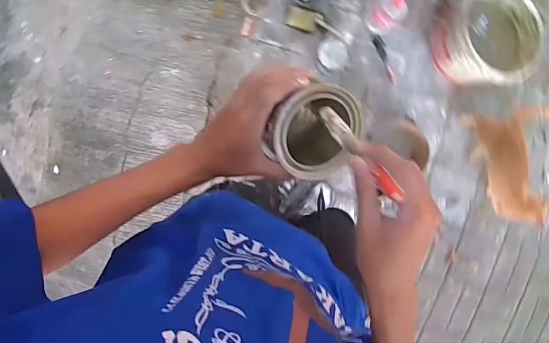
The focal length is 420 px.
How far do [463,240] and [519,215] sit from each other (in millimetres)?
287

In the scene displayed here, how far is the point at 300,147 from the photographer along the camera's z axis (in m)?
0.509

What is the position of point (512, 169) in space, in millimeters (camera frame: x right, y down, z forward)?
(796, 11, 1248)

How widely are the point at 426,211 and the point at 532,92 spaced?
5.334 feet

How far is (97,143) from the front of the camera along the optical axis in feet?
4.776

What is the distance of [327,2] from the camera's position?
58.63 inches

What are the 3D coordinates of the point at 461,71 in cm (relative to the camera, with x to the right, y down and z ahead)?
(63.3, -32.2, 128.5)

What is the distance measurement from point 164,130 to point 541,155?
1.586 metres

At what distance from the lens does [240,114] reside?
416 millimetres

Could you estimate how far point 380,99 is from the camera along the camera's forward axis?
1531 millimetres

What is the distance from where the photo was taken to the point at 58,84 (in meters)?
1.415

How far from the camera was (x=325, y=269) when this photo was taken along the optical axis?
558 millimetres

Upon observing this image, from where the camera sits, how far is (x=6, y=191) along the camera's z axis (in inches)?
47.49

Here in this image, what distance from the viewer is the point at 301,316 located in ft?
1.149

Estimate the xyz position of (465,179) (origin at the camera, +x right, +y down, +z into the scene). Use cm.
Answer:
(76.7, 4.7, 157.1)
